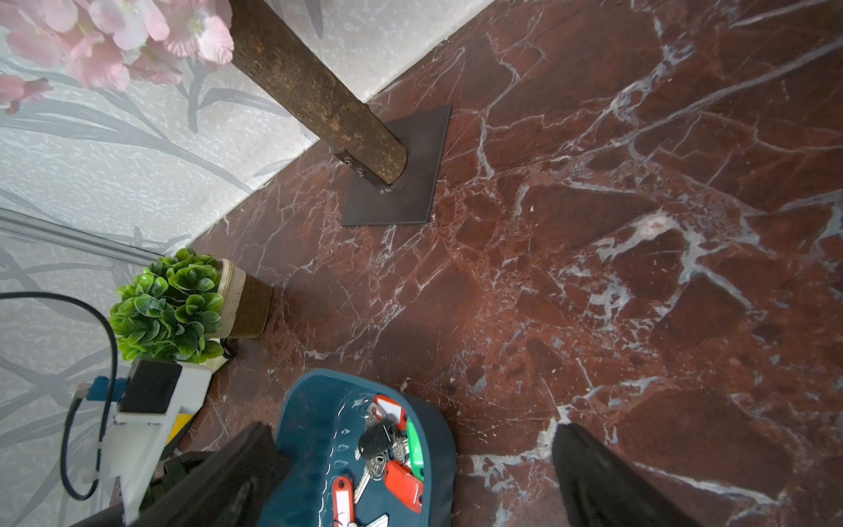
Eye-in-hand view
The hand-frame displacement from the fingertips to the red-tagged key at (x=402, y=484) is 0.010 metres left, 0.184 metres down and 0.088 metres forward.
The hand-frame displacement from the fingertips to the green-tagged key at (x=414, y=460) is 0.000 metres right, 0.165 metres down and 0.095 metres forward.
